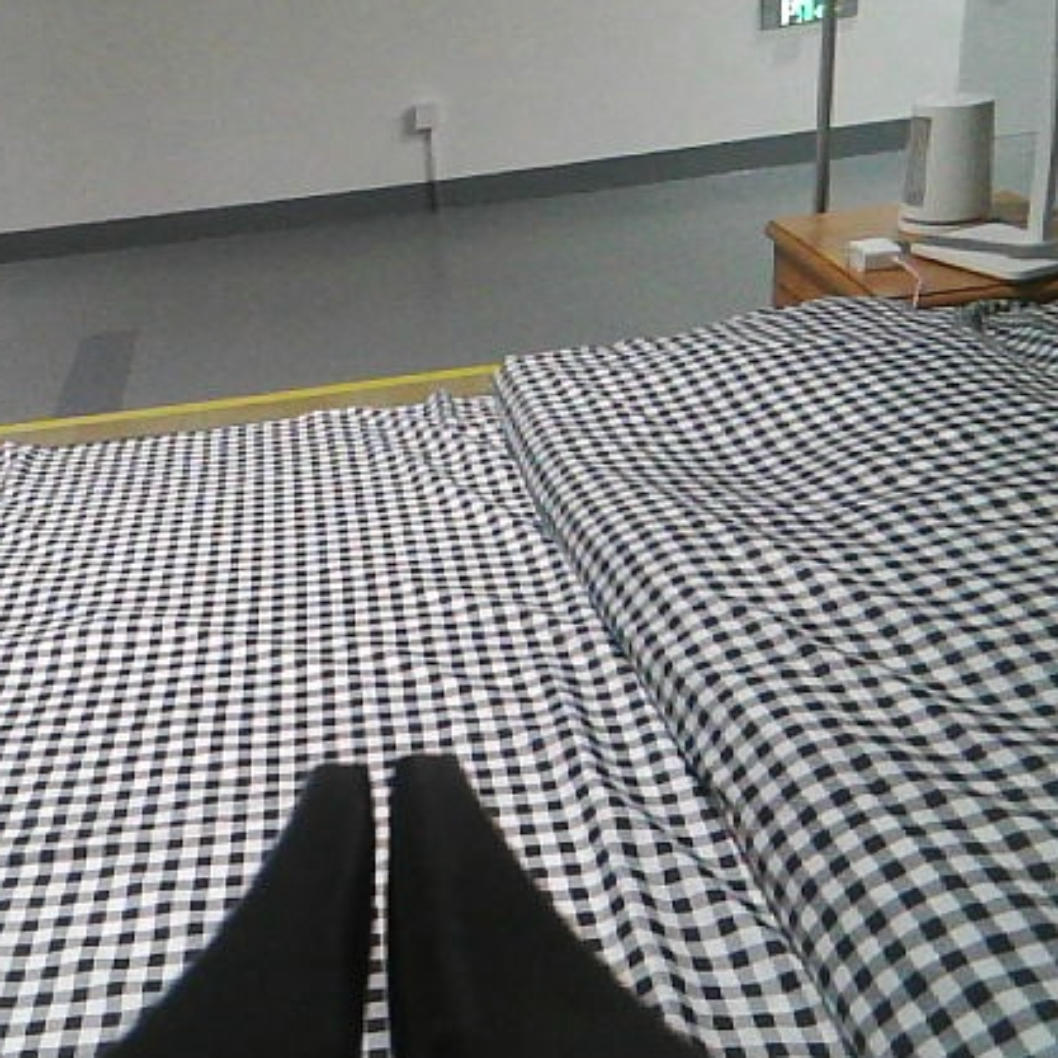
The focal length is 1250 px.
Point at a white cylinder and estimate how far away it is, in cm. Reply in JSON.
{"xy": [950, 143], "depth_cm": 184.0}
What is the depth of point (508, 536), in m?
1.162
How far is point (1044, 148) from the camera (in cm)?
169.7
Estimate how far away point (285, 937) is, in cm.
8.5
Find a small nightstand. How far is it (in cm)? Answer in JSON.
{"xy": [808, 242], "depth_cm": 194.6}
